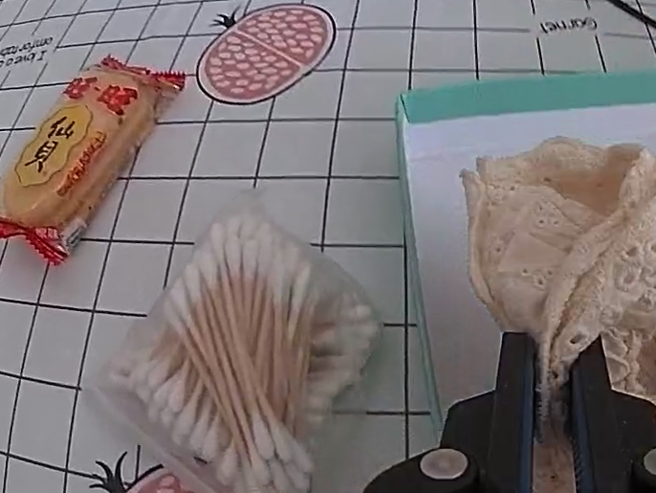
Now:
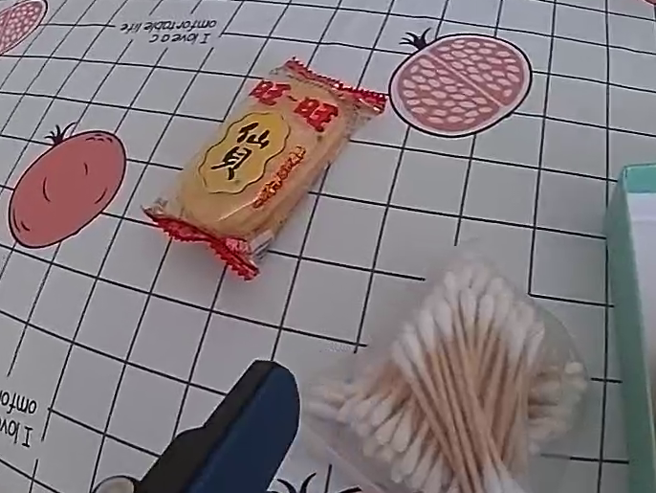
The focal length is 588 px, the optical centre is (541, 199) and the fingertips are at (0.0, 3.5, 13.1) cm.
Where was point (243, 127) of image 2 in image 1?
[54, 123]
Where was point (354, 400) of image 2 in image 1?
[139, 366]
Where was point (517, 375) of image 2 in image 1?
[287, 321]
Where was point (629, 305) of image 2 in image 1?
[412, 241]
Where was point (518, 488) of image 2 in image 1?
[293, 443]
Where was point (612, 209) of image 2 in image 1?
[397, 144]
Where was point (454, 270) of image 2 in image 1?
[221, 221]
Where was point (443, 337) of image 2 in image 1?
[208, 288]
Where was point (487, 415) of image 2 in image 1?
[256, 366]
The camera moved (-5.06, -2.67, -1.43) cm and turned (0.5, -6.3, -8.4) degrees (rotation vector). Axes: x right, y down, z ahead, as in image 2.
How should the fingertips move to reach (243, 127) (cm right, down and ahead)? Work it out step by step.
Same point in image 1: (54, 123)
Lens distortion: too large to triangulate
Depth by eye ~ 20.4 cm
Right of the camera ~ -11.4 cm
Down from the camera ~ -2.7 cm
Offset = (right, down, depth) - fingertips = (-11.4, -2.7, 20.4) - (0.0, 3.5, 13.1) = (-11.4, -6.2, 7.3) cm
Between the fingers? no
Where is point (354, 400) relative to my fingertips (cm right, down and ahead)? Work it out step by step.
Same point in image 1: (139, 366)
Lens distortion: too large to triangulate
Depth by eye ~ 16.2 cm
Right of the camera ~ -5.6 cm
Down from the camera ~ 6.0 cm
Offset = (right, down, depth) - fingertips = (-5.6, 6.0, 16.2) - (0.0, 3.5, 13.1) = (-5.6, 2.5, 3.1) cm
Between the fingers? no
